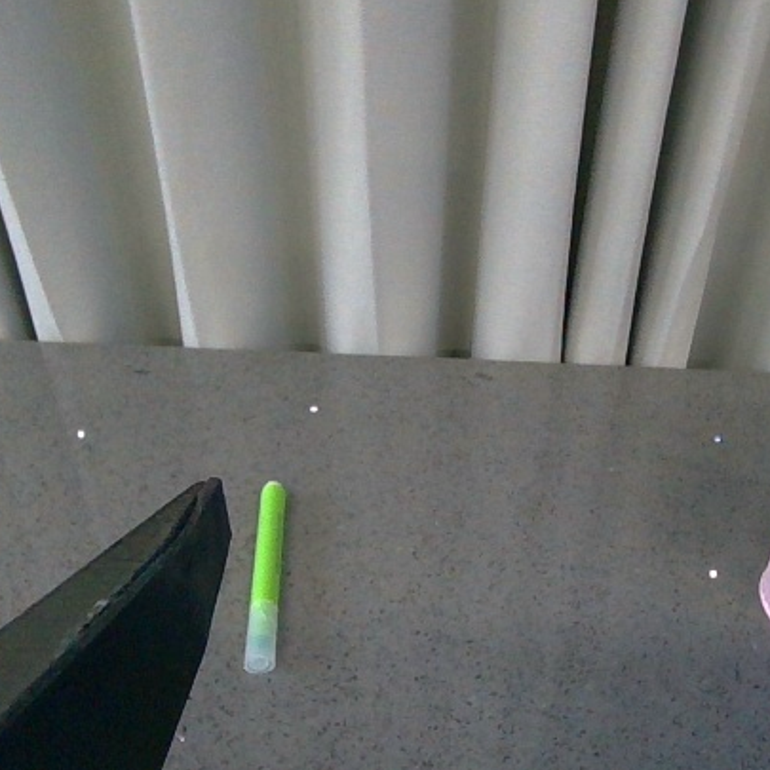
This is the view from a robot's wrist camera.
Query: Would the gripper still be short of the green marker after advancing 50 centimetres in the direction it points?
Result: no
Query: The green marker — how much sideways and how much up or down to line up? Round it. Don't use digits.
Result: left: twelve centimetres / down: twenty-five centimetres
